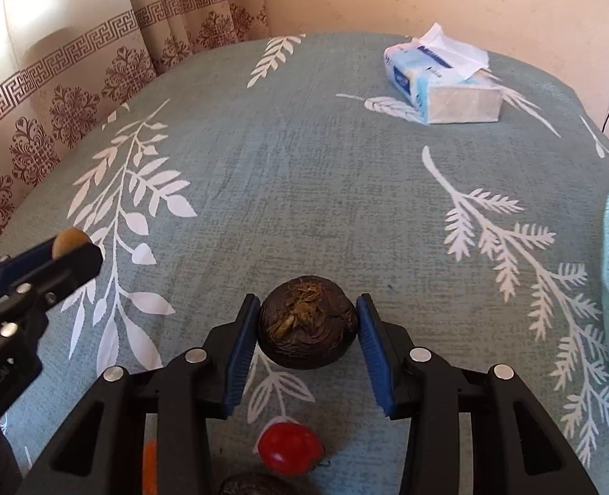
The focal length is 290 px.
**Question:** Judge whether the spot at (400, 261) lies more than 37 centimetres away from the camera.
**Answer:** No

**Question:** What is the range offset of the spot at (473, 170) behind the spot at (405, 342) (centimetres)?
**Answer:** The gap is 10.4 centimetres.

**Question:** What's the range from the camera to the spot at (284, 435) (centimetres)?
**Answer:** 9.9 centimetres.

